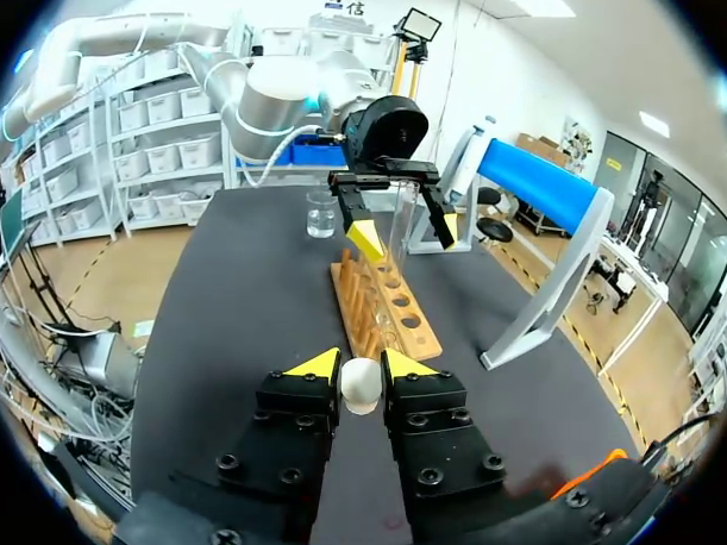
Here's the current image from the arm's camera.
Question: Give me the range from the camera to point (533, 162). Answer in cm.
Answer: around 27 cm

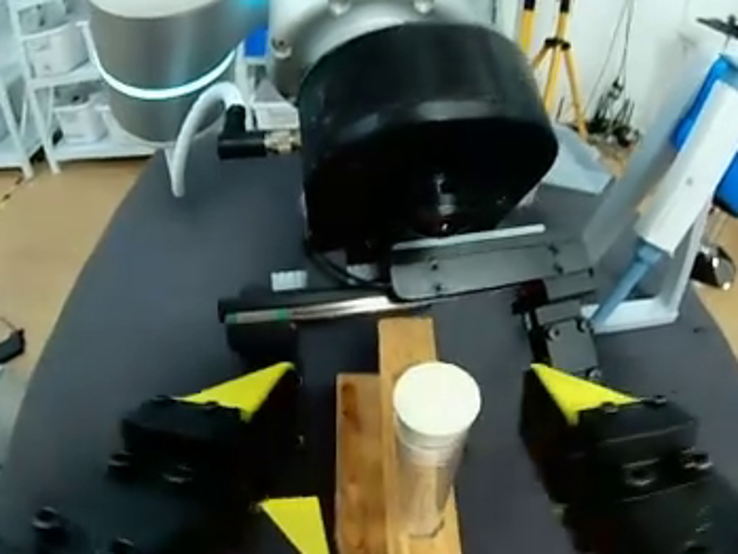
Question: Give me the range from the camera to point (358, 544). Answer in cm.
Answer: around 25 cm

